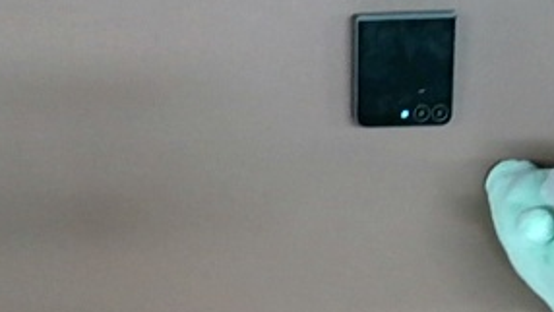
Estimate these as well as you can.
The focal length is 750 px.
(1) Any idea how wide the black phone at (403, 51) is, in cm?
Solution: Something like 7.1 cm.
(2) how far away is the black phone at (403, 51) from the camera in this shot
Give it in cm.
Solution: 54.1 cm or so.
